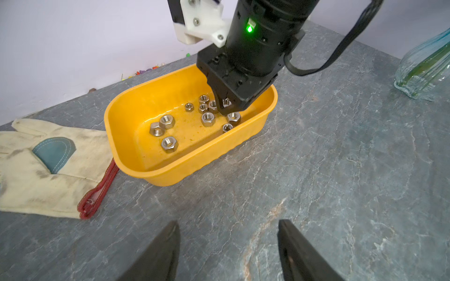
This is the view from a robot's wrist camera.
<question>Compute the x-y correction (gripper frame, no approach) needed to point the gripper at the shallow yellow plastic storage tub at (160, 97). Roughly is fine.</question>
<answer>12 cm to the left, then 2 cm up</answer>
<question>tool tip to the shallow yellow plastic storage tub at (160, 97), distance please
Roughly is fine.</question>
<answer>26 cm</answer>
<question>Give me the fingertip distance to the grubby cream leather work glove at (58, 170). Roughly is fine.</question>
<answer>30 cm</answer>
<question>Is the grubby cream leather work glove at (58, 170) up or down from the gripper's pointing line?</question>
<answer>down</answer>
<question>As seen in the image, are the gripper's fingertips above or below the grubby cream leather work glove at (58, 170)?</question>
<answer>below</answer>
